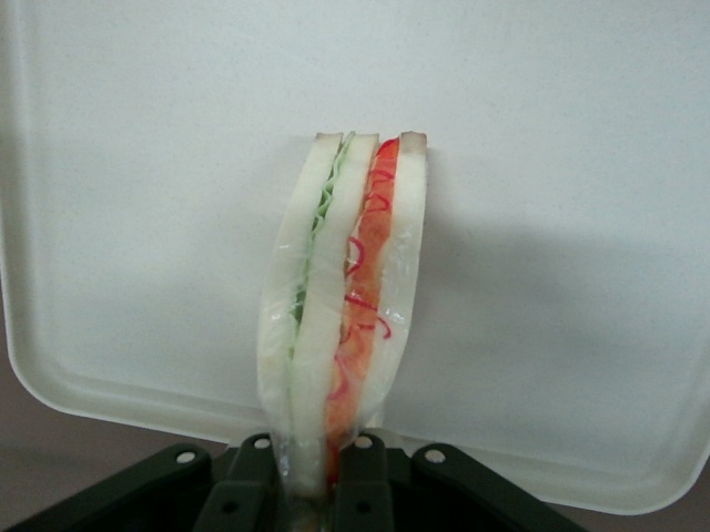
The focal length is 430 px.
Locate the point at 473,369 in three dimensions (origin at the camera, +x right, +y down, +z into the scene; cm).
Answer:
(6.1, 5.2, 22.9)

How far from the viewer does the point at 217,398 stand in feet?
0.810

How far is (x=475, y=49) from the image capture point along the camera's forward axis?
0.607 ft

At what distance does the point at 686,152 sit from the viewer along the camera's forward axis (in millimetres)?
191

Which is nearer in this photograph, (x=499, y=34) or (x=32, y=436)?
(x=499, y=34)

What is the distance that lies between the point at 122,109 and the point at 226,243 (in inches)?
3.11

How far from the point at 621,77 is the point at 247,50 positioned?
0.537 ft

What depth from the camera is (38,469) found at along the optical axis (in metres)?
0.274

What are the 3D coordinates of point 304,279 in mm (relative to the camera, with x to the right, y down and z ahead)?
(-17, 3, 138)

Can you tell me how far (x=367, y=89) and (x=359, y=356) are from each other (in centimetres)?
12.5

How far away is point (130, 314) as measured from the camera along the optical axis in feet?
0.771

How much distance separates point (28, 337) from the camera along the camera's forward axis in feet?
0.789

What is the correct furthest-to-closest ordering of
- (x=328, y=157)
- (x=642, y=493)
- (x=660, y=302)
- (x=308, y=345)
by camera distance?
(x=642, y=493), (x=660, y=302), (x=328, y=157), (x=308, y=345)

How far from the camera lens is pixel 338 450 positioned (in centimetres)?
12.1

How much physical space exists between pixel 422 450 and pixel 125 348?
196 mm

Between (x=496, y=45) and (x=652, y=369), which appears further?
(x=652, y=369)

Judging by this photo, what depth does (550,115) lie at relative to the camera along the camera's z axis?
19.0 centimetres

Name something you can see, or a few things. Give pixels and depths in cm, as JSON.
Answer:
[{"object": "sandwich", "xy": [344, 300], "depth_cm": 13.4}, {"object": "cream tray", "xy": [577, 222], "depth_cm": 20.3}]
